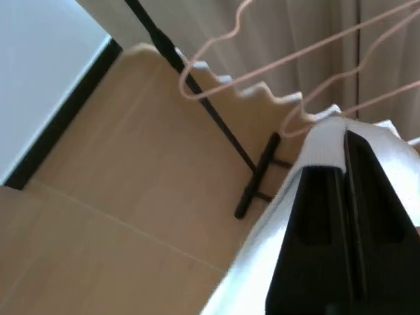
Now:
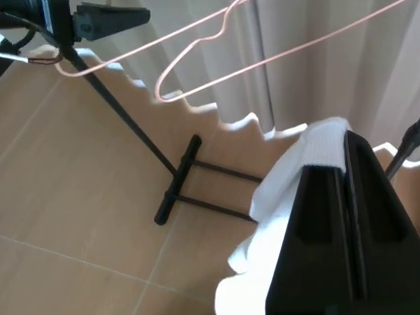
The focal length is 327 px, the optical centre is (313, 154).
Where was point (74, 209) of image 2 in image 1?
[164, 197]
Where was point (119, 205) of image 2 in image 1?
[203, 197]
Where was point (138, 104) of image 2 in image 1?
[224, 99]
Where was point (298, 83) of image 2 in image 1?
[386, 86]
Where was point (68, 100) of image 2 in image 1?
[161, 94]
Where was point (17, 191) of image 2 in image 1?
[119, 176]
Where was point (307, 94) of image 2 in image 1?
[393, 97]
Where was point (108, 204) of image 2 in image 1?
[193, 195]
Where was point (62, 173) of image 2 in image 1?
[155, 163]
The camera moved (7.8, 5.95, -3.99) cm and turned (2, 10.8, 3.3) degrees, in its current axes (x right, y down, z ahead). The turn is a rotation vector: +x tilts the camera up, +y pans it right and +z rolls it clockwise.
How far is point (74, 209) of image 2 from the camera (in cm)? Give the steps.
Same point in image 1: (164, 197)
Lens distortion: small
Without the rotation = (164, 197) rotated by (-2, -10.8, -3.3) degrees = (84, 226)
Parallax in y = 226 - 209 = 17 px
Pixels from centre = 226 - 154 = 72 px
Depth = (focal length * move down - pixels from centre * move ahead) / parallax = (327 * 5.95 - 72 * (-3.99)) / 17 = (1945.65 - (-287.28)) / 17 = 2232.93 / 17 = 131.3 cm
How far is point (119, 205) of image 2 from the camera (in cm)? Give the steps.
Same point in image 1: (203, 197)
Lens distortion: small
Without the rotation = (203, 197) rotated by (-2, -10.8, -3.3) degrees = (131, 222)
Parallax in y = 222 - 205 = 17 px
Pixels from centre = 222 - 154 = 68 px
Depth = (focal length * move down - pixels from centre * move ahead) / parallax = (327 * 5.95 - 68 * (-3.99)) / 17 = (1945.65 - (-271.32)) / 17 = 2216.97 / 17 = 130.4 cm
